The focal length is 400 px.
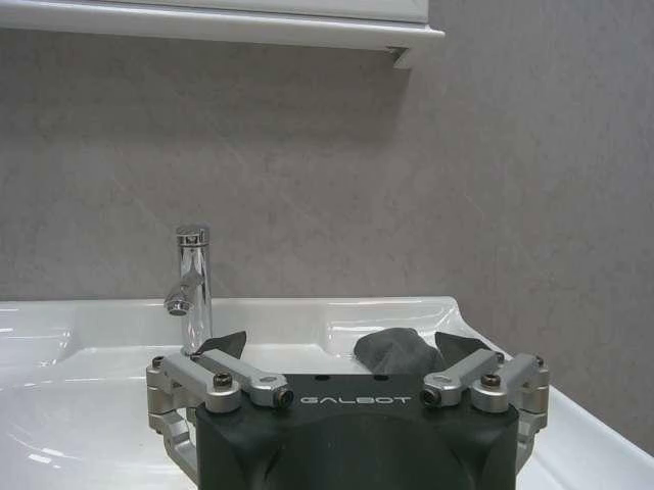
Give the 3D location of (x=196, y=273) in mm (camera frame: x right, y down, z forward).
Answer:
(-160, 32, 509)

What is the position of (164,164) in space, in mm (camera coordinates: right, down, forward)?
(-226, -119, 569)

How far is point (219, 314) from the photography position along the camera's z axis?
0.58m

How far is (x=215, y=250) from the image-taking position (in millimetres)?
593

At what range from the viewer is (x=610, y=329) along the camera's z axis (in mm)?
680

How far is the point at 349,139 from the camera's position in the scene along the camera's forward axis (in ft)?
1.94

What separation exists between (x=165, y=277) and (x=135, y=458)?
248mm

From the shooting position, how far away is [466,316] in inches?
25.59

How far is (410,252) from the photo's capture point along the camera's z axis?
62.5cm

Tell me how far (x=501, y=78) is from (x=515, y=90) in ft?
0.10

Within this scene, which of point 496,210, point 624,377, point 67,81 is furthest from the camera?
point 624,377

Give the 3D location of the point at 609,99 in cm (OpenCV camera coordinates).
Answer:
(45.5, -23.5, 62.3)

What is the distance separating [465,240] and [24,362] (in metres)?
0.65

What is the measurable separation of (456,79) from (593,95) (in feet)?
0.74

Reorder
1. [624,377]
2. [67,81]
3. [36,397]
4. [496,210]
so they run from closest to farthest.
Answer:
[36,397] → [67,81] → [496,210] → [624,377]

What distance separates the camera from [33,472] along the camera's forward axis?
39.8 centimetres

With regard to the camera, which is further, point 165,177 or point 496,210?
point 496,210

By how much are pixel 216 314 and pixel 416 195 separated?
35.1cm

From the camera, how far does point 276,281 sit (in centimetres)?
60.9

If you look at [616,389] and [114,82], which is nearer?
[114,82]

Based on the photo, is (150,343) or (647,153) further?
(647,153)

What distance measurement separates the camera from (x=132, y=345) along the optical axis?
0.57 meters

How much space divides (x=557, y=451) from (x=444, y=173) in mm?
402
